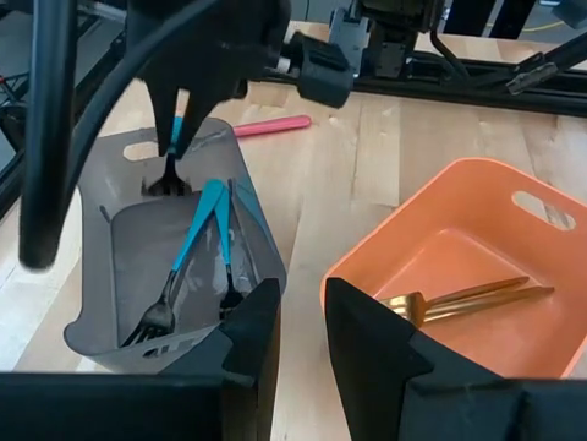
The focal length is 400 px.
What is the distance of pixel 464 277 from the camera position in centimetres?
34.4

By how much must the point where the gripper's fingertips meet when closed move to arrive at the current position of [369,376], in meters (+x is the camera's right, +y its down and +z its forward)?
(0.012, 0.008, -0.037)

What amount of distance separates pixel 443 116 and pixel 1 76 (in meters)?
2.338

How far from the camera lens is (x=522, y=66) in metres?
0.471

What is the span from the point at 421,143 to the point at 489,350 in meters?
0.238

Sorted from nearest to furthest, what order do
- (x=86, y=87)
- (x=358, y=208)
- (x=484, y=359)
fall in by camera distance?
(x=484, y=359)
(x=358, y=208)
(x=86, y=87)

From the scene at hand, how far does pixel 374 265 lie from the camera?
302 millimetres

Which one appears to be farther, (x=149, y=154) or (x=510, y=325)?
(x=149, y=154)

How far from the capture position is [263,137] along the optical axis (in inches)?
17.95

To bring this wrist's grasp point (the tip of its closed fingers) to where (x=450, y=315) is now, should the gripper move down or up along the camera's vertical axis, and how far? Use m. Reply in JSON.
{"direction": "down", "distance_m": 0.054}

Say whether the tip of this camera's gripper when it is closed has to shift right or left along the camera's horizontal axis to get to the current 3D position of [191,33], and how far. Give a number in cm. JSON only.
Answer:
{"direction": "left", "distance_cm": 4.2}

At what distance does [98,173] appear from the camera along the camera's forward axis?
1.116 feet

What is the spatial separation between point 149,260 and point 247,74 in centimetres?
22.7

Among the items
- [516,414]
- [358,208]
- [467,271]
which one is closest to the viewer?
[516,414]

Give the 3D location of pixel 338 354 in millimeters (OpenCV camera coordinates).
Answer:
(10, 30, 91)

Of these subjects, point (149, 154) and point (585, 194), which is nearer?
point (149, 154)

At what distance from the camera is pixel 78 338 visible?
222mm

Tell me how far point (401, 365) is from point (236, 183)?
325mm

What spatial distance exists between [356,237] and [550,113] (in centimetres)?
31.6

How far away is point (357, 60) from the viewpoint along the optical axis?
524mm

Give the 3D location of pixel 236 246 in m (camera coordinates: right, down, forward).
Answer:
(-0.052, 0.024, 0.355)

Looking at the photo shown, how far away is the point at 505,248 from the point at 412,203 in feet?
0.375

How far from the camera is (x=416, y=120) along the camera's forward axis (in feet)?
1.589

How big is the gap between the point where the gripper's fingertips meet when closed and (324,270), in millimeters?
241

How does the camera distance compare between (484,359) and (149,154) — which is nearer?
(484,359)

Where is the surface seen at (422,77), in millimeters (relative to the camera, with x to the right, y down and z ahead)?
(161, -179, 509)

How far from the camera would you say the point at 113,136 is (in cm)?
33.3
